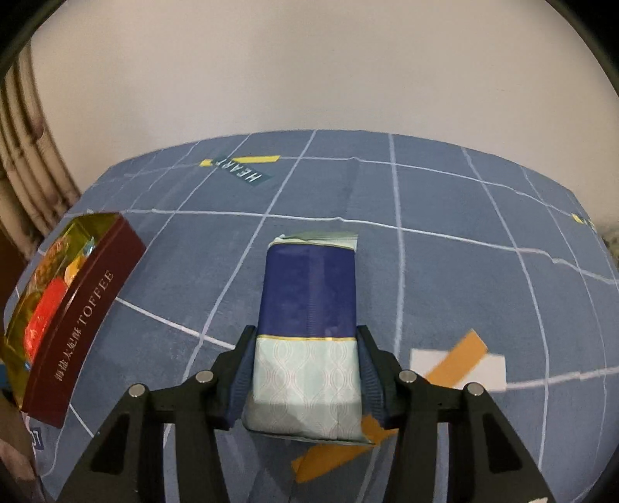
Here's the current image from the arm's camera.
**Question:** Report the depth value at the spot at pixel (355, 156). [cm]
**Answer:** It's roughly 28.3 centimeters from the lens.

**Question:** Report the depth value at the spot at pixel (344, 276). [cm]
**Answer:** It's roughly 13.0 centimeters from the lens.

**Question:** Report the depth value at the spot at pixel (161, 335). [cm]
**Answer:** It's roughly 14.9 centimeters from the lens.

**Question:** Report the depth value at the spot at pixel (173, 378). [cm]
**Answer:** It's roughly 12.7 centimeters from the lens.

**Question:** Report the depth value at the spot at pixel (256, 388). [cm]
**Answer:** It's roughly 9.4 centimeters from the lens.

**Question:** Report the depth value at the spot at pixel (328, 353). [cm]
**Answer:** It's roughly 10.4 centimeters from the lens.

